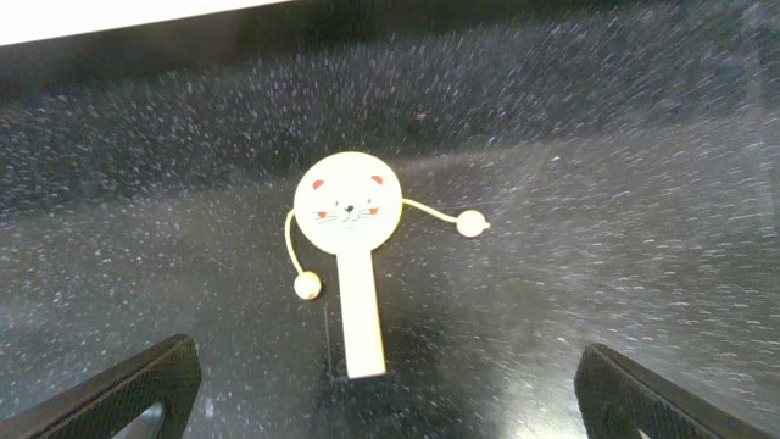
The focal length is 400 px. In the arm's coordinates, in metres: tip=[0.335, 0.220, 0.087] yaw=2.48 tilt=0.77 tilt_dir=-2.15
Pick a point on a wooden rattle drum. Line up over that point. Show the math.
Wooden rattle drum: pixel (352, 265)
Spot straight below the gripper: (403, 341)
Offset right in the picture ≈ -0.022 m
Offset up in the picture ≈ 0.032 m
Picture right, in the arm's axes = (cos(yaw), sin(yaw)) = (cos(2.48), sin(2.48)) = (-0.789, 0.614)
Picture up, in the arm's axes = (-sin(yaw), cos(yaw)) = (-0.614, -0.789)
Move = offset right · picture right + offset up · picture up = -0.022 · (-0.789, 0.614) + 0.032 · (-0.614, -0.789) = (-0.002, -0.039) m
Goal = tip + move = (0.335, 0.220) + (-0.002, -0.039) = (0.333, 0.181) m
Length of the move = √((-0.002)² + (-0.039)²) = 0.039 m
Lined up before moving (within 0.02 m)? 0.039 ≥ 0.02, so no
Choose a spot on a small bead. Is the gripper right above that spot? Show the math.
Small bead: pixel (468, 224)
Spot straight below the gripper: (403, 341)
Offset right in the picture ≈ 0.028 m
Offset up in the picture ≈ 0.051 m
Picture right, in the arm's axes = (cos(yaw), sin(yaw)) = (cos(2.48), sin(2.48)) = (-0.789, 0.614)
Picture up, in the arm's axes = (-sin(yaw), cos(yaw)) = (-0.614, -0.789)
Move = offset right · picture right + offset up · picture up = 0.028 · (-0.789, 0.614) + 0.051 · (-0.614, -0.789) = (-0.053, -0.023) m
Goal = tip + move = (0.335, 0.220) + (-0.053, -0.023) = (0.282, 0.197) m
Length of the move = √((-0.053)² + (-0.023)²) = 0.058 m
Lined up (within 0.02 m)? 0.058 ≥ 0.02, so no
